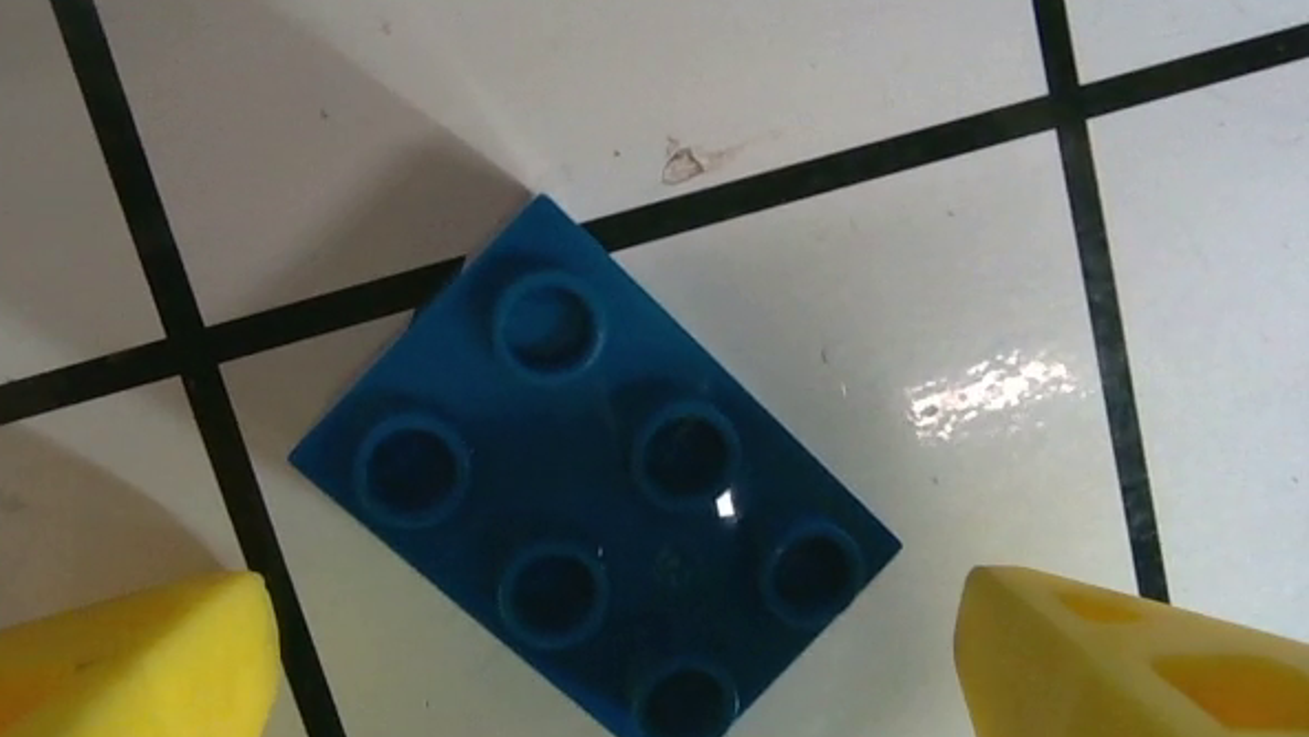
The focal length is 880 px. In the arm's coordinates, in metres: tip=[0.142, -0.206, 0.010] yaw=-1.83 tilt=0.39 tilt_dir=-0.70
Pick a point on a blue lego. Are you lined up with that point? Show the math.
Blue lego: at (601, 510)
Spot straight below the gripper: (611, 607)
Error right in the image: about -0.001 m
Error up in the image: about 0.012 m
Image right, in the arm's axes = (cos(yaw), sin(yaw)) = (cos(-1.83), sin(-1.83)) = (-0.256, -0.967)
Image up, in the arm's axes = (-sin(yaw), cos(yaw)) = (0.967, -0.256)
Move = error right * image right + error up * image up = -0.001 * (-0.256, -0.967) + 0.012 * (0.967, -0.256) = (0.012, -0.002) m
Target = tip + move = (0.142, -0.206) + (0.012, -0.002) = (0.154, -0.208) m
Length of the move = sqrt(0.012^2 + (-0.002)^2) = 0.012 m
Lined up (within 0.02 m)? 0.012 < 0.02, so yes
